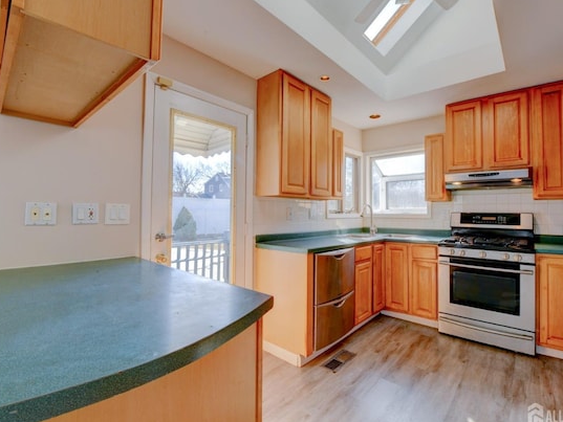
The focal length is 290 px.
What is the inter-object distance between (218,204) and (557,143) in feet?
9.83

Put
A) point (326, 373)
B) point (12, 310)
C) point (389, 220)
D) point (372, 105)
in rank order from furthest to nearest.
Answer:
point (389, 220)
point (372, 105)
point (326, 373)
point (12, 310)

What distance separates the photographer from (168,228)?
201 cm

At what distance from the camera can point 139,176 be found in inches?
73.6

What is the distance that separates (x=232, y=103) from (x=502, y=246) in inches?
104

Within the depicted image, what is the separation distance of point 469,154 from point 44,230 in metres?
3.43

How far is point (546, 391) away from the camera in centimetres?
180

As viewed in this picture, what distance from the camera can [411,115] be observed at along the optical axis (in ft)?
11.0

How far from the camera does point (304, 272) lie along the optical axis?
7.34ft

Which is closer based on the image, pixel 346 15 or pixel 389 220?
pixel 346 15

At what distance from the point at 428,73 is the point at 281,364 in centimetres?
293

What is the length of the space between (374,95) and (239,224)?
1.85m

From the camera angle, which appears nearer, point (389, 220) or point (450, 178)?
point (450, 178)

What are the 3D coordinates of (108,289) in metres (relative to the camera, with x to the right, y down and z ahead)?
(-0.60, 0.27, 1.06)

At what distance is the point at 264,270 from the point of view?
255cm

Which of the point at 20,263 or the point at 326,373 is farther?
the point at 326,373

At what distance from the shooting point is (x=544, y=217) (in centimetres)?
264

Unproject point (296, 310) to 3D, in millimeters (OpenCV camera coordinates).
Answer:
(125, 792, 2306)

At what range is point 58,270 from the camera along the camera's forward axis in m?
1.40

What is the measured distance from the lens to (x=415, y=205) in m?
3.58

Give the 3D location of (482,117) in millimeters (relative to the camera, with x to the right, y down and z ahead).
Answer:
(2029, -939, 2754)

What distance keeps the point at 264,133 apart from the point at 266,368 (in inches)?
75.7

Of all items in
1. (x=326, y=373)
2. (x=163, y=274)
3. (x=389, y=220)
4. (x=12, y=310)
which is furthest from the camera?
(x=389, y=220)
